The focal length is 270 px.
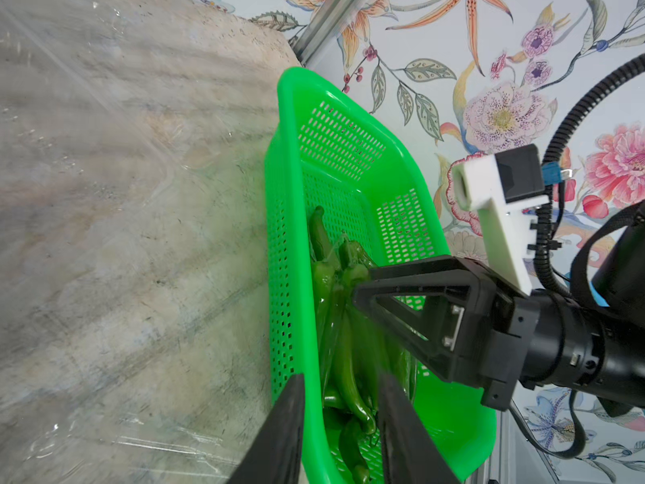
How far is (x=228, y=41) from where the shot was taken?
388 millimetres

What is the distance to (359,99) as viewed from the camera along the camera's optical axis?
54.0 cm

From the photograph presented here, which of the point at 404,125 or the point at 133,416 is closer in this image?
the point at 133,416

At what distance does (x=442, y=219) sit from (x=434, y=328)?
0.399 meters

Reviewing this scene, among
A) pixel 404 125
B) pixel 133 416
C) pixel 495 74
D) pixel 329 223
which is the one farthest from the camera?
pixel 404 125

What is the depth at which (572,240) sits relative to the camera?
41.7 centimetres

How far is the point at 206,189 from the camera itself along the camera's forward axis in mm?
275

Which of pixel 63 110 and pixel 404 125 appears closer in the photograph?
pixel 63 110

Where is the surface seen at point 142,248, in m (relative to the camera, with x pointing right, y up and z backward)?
(-0.136, -0.004, -0.219)

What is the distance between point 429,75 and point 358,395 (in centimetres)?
48.5

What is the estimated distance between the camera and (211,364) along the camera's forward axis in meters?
0.219

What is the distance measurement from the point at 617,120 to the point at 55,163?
62.9 cm

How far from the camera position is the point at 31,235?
0.599 feet

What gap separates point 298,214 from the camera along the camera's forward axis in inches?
7.86

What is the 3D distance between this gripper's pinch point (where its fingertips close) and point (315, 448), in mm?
71

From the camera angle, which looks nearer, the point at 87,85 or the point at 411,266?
the point at 411,266

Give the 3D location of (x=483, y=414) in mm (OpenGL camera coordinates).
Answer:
(163, -162, -264)

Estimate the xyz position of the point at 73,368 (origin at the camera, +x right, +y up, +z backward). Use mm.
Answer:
(-144, -69, -172)

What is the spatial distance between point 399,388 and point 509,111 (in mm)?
492

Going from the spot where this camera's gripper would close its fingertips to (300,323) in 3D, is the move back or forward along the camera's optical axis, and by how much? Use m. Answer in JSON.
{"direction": "forward", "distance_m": 0.072}

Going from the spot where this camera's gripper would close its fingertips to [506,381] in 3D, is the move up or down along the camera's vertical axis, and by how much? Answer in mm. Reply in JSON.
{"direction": "down", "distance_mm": 24}

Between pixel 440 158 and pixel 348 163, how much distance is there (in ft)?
0.674

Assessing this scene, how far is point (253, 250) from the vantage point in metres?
0.282

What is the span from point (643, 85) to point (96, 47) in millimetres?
633

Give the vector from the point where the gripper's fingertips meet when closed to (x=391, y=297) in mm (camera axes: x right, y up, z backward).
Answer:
(40, 13, -90)

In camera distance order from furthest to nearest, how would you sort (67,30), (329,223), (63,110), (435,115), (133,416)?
1. (435,115)
2. (329,223)
3. (67,30)
4. (63,110)
5. (133,416)

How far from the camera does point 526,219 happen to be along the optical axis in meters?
0.159
